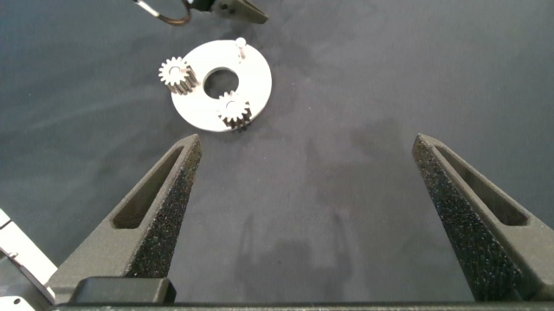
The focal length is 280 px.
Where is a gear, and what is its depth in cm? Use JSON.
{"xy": [177, 76], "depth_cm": 36.6}
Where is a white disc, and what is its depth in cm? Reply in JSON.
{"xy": [216, 56], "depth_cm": 40.1}
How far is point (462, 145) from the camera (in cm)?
35.4
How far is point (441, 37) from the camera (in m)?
0.400
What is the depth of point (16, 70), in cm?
41.7
